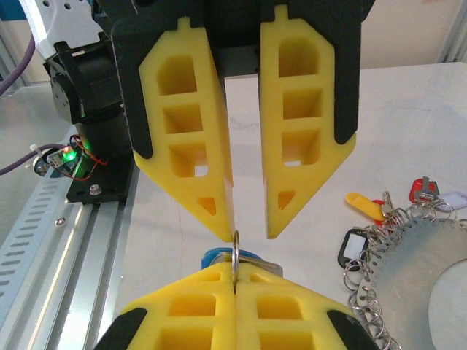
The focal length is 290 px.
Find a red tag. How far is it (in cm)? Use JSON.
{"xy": [418, 187], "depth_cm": 33.4}
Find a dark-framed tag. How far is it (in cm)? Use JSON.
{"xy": [351, 245], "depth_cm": 27.5}
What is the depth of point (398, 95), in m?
0.536
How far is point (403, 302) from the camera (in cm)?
23.1
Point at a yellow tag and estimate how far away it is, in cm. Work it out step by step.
Location: (363, 204)
Edges: (346, 195), (383, 215)
Size in pixels = √((383 - 346)² + (215 - 195)²) = 42 px
Physical size ≈ 4.3 cm
Depth = focal length × physical size / size in pixels = 290 × 4.3 / 42 = 29.7 cm
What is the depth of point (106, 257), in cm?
27.9
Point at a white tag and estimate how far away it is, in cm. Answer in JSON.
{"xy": [454, 198], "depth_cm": 32.1}
